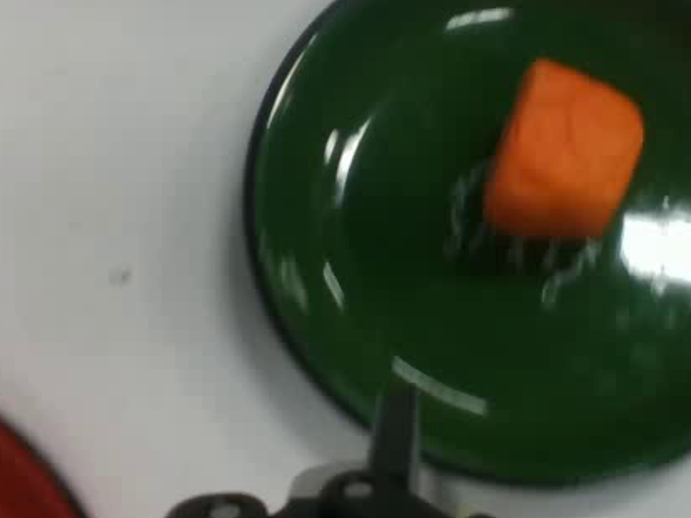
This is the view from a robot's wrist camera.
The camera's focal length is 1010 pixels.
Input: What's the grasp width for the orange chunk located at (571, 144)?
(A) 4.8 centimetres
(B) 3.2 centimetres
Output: A
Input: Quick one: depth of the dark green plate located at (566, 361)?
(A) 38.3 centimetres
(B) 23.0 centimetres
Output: A
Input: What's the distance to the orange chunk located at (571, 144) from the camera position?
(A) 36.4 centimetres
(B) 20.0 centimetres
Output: A
